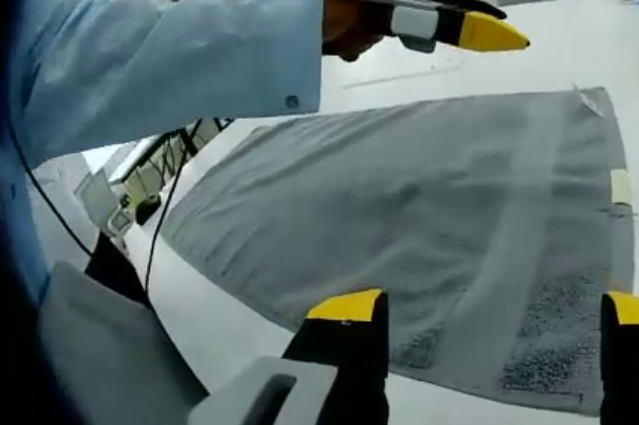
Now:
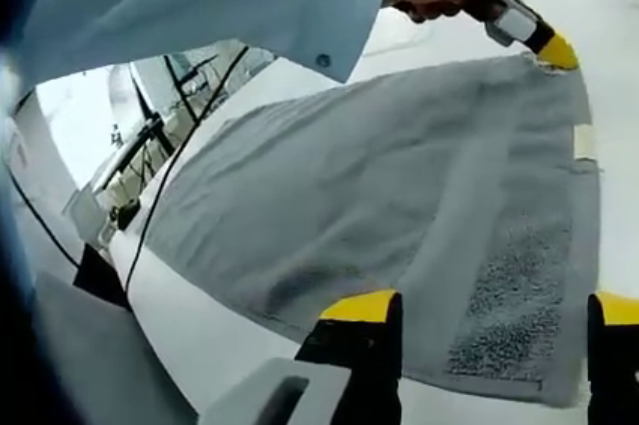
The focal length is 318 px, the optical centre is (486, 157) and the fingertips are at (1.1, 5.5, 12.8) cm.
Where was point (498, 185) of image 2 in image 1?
[544, 223]
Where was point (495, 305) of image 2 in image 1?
[544, 330]
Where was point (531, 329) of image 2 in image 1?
[575, 351]
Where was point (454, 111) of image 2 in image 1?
[497, 146]
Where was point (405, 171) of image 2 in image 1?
[453, 203]
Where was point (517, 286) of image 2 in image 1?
[563, 314]
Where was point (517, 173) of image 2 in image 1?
[561, 213]
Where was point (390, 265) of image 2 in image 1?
[444, 290]
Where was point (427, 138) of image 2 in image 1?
[472, 172]
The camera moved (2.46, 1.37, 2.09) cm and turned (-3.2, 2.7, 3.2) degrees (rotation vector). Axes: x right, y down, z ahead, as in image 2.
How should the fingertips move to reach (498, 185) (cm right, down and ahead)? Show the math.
In image 1: (544, 223)
Lens distortion: too large to triangulate
Depth ≈ 19.9 cm
Right of the camera = (x − centre x) × depth / focal length = (498 − 486) × 19.9 / 318 = 0.8 cm
Down from the camera = (y − centre y) × depth / focal length = (185 − 157) × 19.9 / 318 = 1.8 cm
From the fingertips = (right, down, depth) − fingertips = (0.8, 1.8, 19.9) − (1.1, 5.5, 12.8) = (-0.3, -3.7, 7.1) cm
Is that point where the fingertips would close? no
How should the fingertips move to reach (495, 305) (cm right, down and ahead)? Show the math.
In image 1: (544, 330)
Lens distortion: too large to triangulate
Depth ≈ 13.7 cm
Right of the camera ≈ 0.4 cm
Down from the camera ≈ 6.9 cm
From the fingertips = (right, down, depth) − fingertips = (0.4, 6.9, 13.7) − (1.1, 5.5, 12.8) = (-0.7, 1.4, 0.9) cm
Is that point where the fingertips would close? maybe
